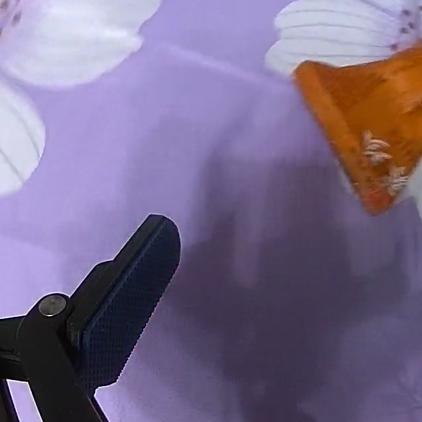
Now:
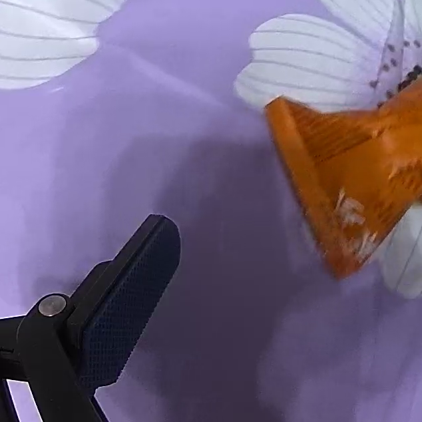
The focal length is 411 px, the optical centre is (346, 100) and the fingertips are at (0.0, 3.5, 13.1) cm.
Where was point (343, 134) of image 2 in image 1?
[361, 82]
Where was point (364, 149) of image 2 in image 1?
[380, 91]
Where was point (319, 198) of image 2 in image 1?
[350, 143]
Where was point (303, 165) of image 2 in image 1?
[333, 117]
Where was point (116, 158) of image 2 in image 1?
[165, 130]
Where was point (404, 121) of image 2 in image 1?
[414, 62]
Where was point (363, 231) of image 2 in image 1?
[391, 166]
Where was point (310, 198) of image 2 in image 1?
[342, 145]
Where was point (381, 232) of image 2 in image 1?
[407, 166]
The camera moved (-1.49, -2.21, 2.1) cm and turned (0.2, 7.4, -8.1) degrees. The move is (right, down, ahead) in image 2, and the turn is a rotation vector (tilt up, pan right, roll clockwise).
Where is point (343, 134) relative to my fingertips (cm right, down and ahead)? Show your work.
Match in image 1: (361, 82)
Lens distortion: small
Without the rotation = (361, 82) rotated by (-0.2, -7.4, 8.1) degrees = (310, 82)
Disparity in y = 82 − 134 = -52 px
Pixels from centre = 82 − 100 = -18 px
Depth = (focal length × move down − pixels from centre × move ahead) ÷ disparity = (411 × (-2.21) − (-18) × 2.1) ÷ (-52) = (-908.31 − (-37.8)) ÷ (-52) = -870.51 ÷ (-52) = 16.7 cm
Right of the camera = (x − centre x) × depth ÷ focal length = (343 − 346) × 16.7 ÷ 411 = -0.1 cm
Down from the camera = (y − centre y) × depth ÷ focal length = (134 − 100) × 16.7 ÷ 411 = 1.4 cm
From the fingertips = (right, down, depth) − fingertips = (-0.1, 1.4, 16.7) − (0.0, 3.5, 13.1) = (-0.1, -2.1, 3.6) cm
Between the fingers? no
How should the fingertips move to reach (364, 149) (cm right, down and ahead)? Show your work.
Match in image 1: (380, 91)
Lens distortion: small
Without the rotation = (380, 91) rotated by (-0.2, -7.4, 8.1) degrees = (328, 94)
Disparity in y = 94 − 149 = -55 px
Pixels from centre = 94 − 100 = -6 px
Depth = (focal length × move down − pixels from centre × move ahead) ÷ disparity = (411 × (-2.21) − (-6) × 2.1) ÷ (-55) = (-908.31 − (-12.6)) ÷ (-55) = -895.71 ÷ (-55) = 16.3 cm
Right of the camera = (x − centre x) × depth ÷ focal length = (364 − 346) × 16.3 ÷ 411 = 0.7 cm
Down from the camera = (y − centre y) × depth ÷ focal length = (149 − 100) × 16.3 ÷ 411 = 1.9 cm
From the fingertips = (right, down, depth) − fingertips = (0.7, 1.9, 16.3) − (0.0, 3.5, 13.1) = (0.7, -1.6, 3.2) cm
Between the fingers? no
